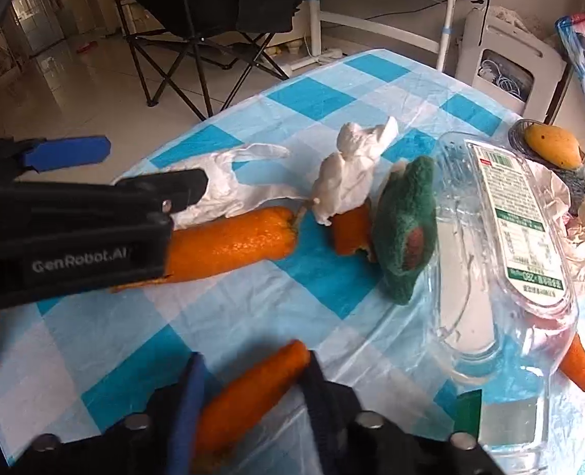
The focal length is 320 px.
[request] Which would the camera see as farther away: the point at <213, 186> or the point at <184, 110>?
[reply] the point at <184, 110>
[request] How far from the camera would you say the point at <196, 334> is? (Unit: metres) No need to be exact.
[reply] approximately 0.13 m
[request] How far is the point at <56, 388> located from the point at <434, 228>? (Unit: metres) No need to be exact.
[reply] approximately 0.18 m
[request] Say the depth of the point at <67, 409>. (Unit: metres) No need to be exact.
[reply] approximately 0.10 m
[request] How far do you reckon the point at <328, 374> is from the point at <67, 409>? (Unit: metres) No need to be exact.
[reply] approximately 0.12 m
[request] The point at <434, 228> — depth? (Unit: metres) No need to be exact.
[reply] approximately 0.11 m
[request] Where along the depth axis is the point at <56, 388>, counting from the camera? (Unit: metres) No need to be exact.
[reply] approximately 0.11 m
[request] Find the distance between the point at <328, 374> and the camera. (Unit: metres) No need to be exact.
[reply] approximately 0.12 m
